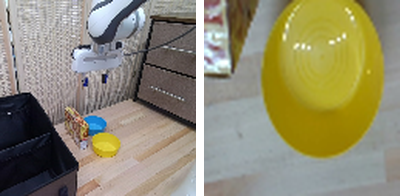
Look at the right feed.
camera range to the yellow bowl @ (325, 72):
0.341 meters
the box @ (213, 6) distance from lens:
0.201 meters
more remote of the spot at (327, 148) and the spot at (259, 186):
the spot at (259, 186)
the spot at (357, 42) range from camera:
0.330 meters
camera distance difference the spot at (382, 167) vs the spot at (224, 31):
0.184 meters
the spot at (295, 156) depth from viewpoint:
0.386 meters
distance camera to the spot at (396, 96):
0.359 meters
